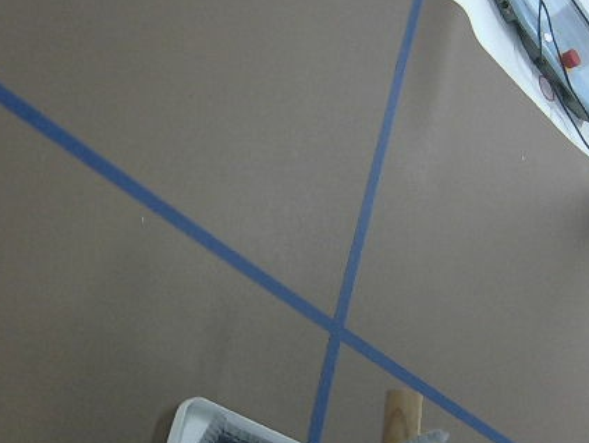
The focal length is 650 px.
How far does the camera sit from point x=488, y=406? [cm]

Point x=488, y=406 sits about 53.3 centimetres away.

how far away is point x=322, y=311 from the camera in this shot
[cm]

That's 44.1 centimetres.

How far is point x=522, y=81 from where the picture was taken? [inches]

Roughly 39.8 inches.

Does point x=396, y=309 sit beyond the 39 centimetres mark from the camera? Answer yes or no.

yes

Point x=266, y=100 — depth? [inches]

18.3 inches from the camera.

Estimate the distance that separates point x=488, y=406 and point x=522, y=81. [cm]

Around 63.0 centimetres.

